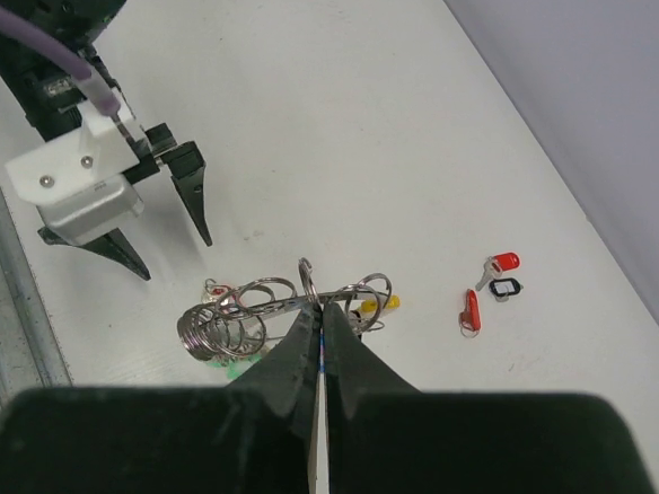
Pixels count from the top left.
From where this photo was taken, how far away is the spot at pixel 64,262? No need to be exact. 38 centimetres.
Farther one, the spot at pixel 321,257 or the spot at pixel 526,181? The spot at pixel 526,181.
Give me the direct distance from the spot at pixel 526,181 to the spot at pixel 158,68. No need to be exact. 52 centimetres.
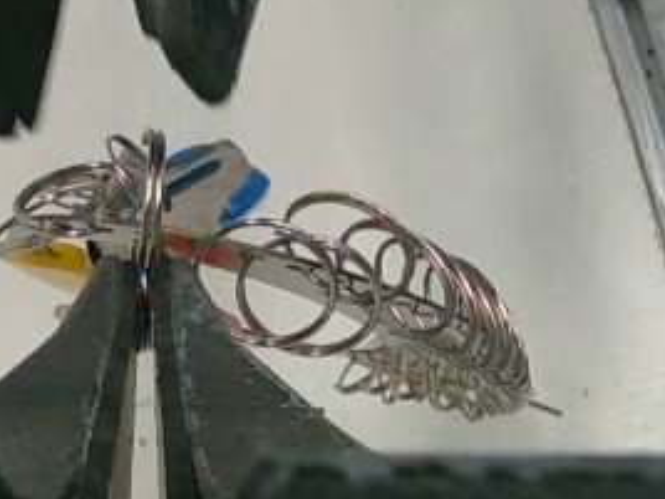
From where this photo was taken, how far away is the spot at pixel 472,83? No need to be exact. 45 centimetres.
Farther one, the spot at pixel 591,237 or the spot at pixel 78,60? The spot at pixel 78,60.
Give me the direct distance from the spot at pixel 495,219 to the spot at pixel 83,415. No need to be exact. 36 centimetres.
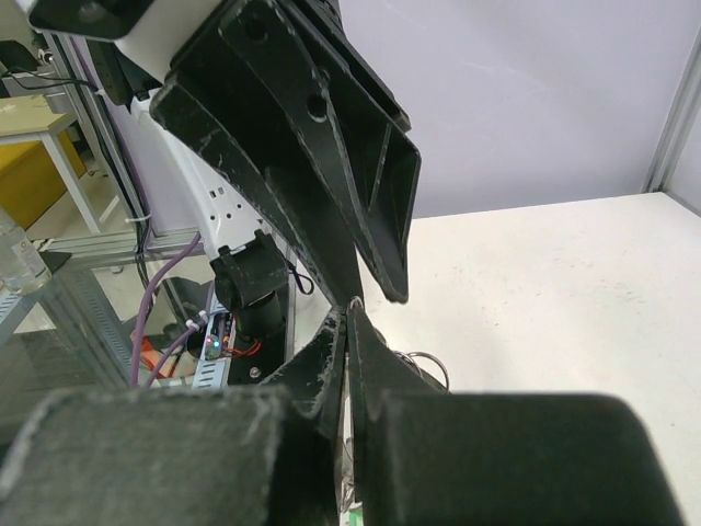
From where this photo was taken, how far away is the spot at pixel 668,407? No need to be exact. 45 centimetres.
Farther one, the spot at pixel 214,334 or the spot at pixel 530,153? The spot at pixel 530,153.
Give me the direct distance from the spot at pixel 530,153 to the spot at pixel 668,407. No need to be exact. 51 centimetres.
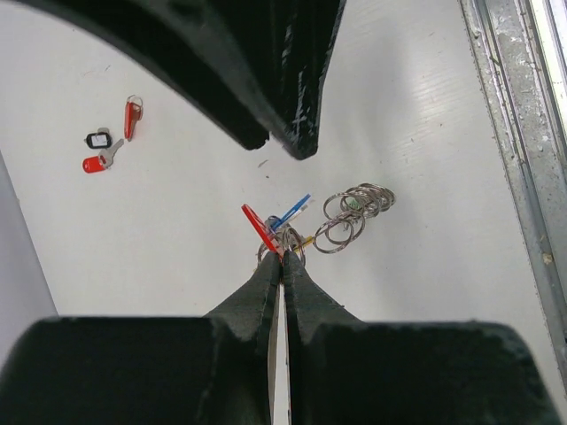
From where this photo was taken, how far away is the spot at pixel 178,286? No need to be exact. 49 centimetres.
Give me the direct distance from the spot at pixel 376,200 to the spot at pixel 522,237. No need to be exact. 14 centimetres.
